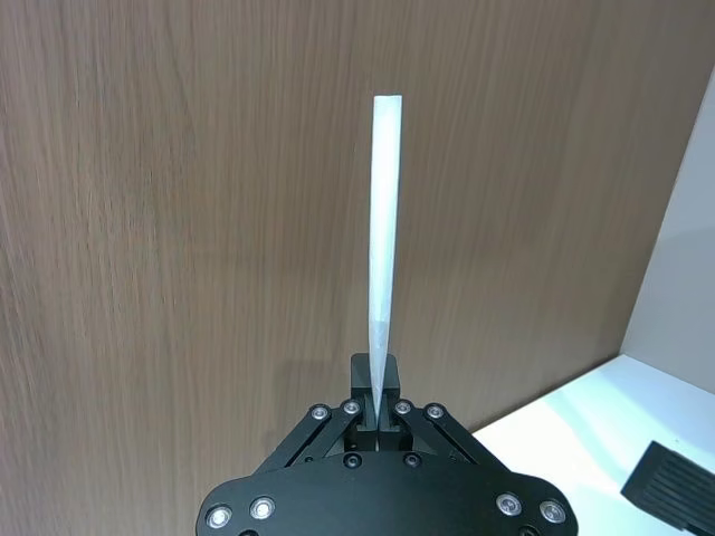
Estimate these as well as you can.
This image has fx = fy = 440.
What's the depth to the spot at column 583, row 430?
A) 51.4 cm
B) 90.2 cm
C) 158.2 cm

A

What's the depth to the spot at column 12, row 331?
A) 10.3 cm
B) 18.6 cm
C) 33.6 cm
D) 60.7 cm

B

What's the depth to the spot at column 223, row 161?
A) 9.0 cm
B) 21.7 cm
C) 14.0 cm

B

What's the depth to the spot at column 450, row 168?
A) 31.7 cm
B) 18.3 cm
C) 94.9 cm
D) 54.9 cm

A

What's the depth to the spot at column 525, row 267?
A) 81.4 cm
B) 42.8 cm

B

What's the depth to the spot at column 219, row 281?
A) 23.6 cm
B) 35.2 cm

A

